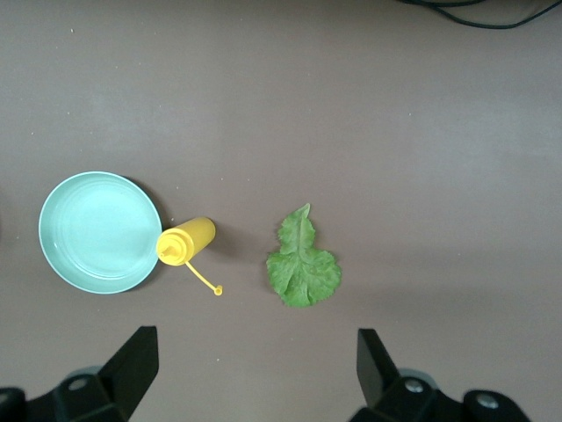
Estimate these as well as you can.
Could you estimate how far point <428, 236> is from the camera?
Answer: Roughly 21.9 inches.
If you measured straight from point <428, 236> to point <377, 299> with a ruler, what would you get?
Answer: 5.3 inches
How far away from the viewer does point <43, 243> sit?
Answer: Around 21.3 inches.
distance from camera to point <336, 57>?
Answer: It's about 20.7 inches away.
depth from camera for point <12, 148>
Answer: Its depth is about 21.6 inches.
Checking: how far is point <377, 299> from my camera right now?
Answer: Looks like 22.5 inches.
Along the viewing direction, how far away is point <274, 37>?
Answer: 20.6 inches.
